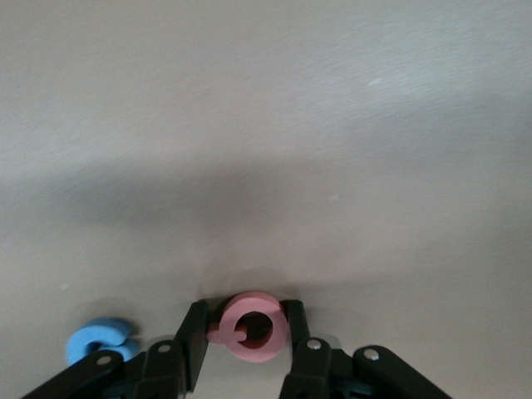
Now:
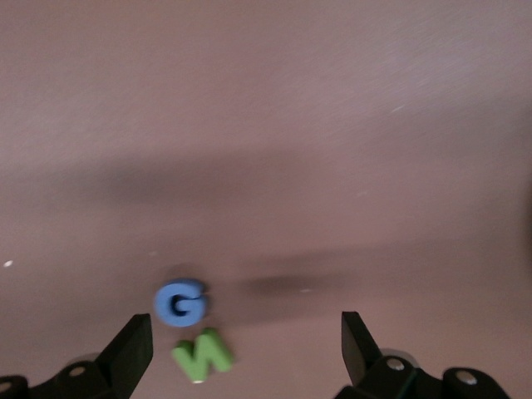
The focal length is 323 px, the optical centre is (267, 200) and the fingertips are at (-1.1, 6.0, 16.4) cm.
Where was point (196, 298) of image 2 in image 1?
[120, 344]
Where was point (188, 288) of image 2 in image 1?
[110, 332]
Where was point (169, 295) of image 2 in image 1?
[85, 342]
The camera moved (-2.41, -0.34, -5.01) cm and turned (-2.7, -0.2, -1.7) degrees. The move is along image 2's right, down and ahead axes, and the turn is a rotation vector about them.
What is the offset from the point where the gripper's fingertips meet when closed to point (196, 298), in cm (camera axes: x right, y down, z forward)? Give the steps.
In image 1: (120, 344)
Lens distortion: small
Without the rotation = (120, 344) rotated by (2.7, 0.2, 1.7) degrees = (120, 322)
Shift in x = 120 - 196 = -76 px
Pixels from centre = 120 - 267 = -147 px
Depth = (focal length * move right - pixels from centre * move ahead) / shift = (323 * (-2.41) - (-147) * (-5.01)) / (-76) = (-778.43 - 736.47) / (-76) = -1514.9 / (-76) = 19.9 cm
Right of the camera = (x - centre x) * depth / focal length = (196 - 267) * 19.9 / 323 = -4.4 cm
Down from the camera = (y - centre y) * depth / focal length = (298 - 200) * 19.9 / 323 = 6.0 cm
From the fingertips = (right, down, depth) - fingertips = (-4.4, 6.0, 19.9) - (-1.1, 6.0, 16.4) = (-3.3, 0.0, 3.5) cm
Would closing now pinch that exact spot? no
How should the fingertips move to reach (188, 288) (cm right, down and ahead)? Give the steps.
In image 1: (110, 332)
Lens distortion: small
Without the rotation = (110, 332) rotated by (2.7, 0.2, 1.7) degrees = (111, 310)
Shift in x = 111 - 188 = -77 px
Pixels from centre = 111 - 267 = -156 px
Depth = (focal length * move right - pixels from centre * move ahead) / shift = (323 * (-2.41) - (-156) * (-5.01)) / (-77) = (-778.43 - 781.56) / (-77) = -1559.99 / (-77) = 20.3 cm
Right of the camera = (x - centre x) * depth / focal length = (188 - 267) * 20.3 / 323 = -5.0 cm
Down from the camera = (y - centre y) * depth / focal length = (288 - 200) * 20.3 / 323 = 5.5 cm
From the fingertips = (right, down, depth) - fingertips = (-5.0, 5.5, 20.3) - (-1.1, 6.0, 16.4) = (-3.9, -0.5, 3.9) cm
Would closing now pinch that exact spot? no
